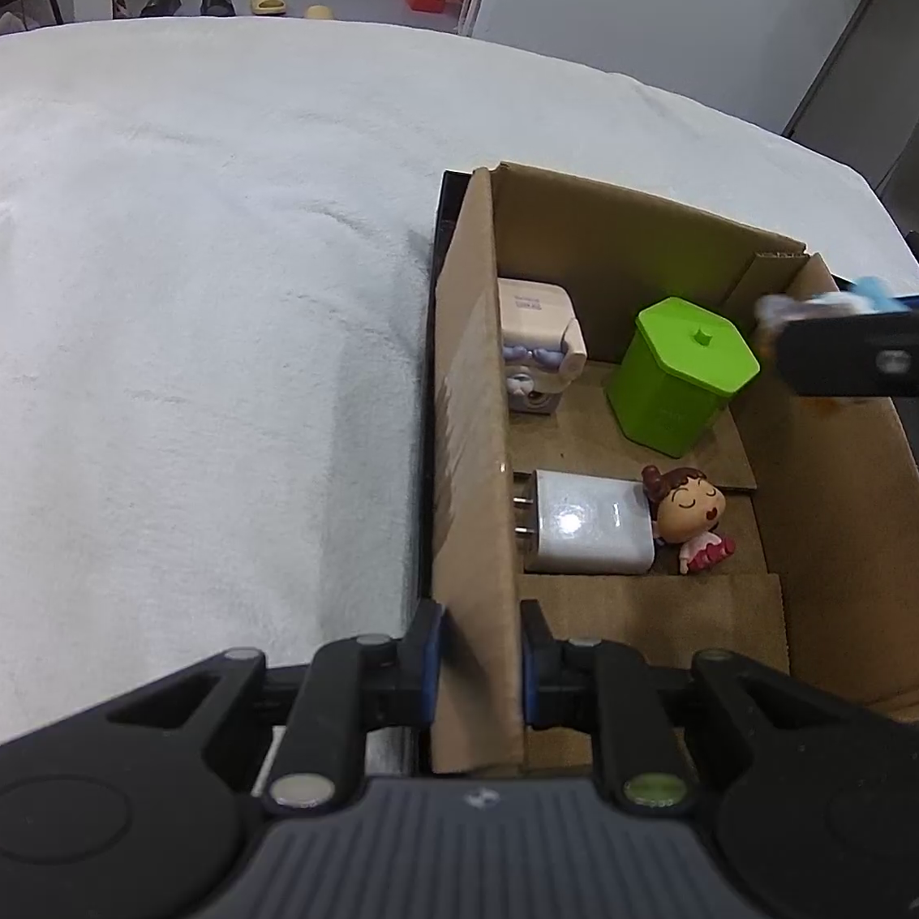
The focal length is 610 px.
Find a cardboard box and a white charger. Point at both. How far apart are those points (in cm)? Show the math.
Cardboard box: pixel (836, 586), depth: about 20.2 cm
White charger: pixel (584, 523), depth: about 21.6 cm
Difference in the image plane: about 10.4 cm
Depth difference = 21.6 - 20.2 = 1.4 cm
Total distance = sqrt(difference in the image plane^2 + depth difference^2) = sqrt(10.4^2 + 1.4^2) = 10.5 cm
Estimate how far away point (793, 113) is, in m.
1.340
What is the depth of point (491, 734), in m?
0.111
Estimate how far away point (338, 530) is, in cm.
22.0
